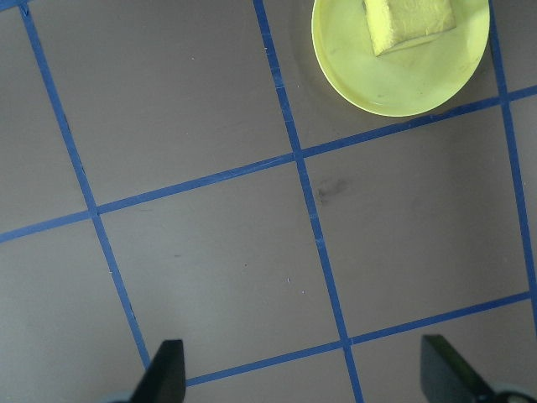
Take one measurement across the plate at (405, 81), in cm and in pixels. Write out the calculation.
True size: about 17.1 cm
Edge pixels: (317, 58), (480, 58)
Size in pixels = 480 - 317 = 163 px
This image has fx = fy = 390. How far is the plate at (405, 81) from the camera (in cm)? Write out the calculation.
Distance from the camera = focal length * true size / size in pixels = 390 * 17.1 / 163 = 40.9 cm
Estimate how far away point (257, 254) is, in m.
0.459
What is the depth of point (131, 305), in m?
0.468
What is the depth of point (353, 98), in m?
0.418
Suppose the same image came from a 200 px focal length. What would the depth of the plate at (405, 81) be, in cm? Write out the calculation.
Distance from the camera = focal length * true size / size in pixels = 200 * 17.1 / 163 = 21.0 cm
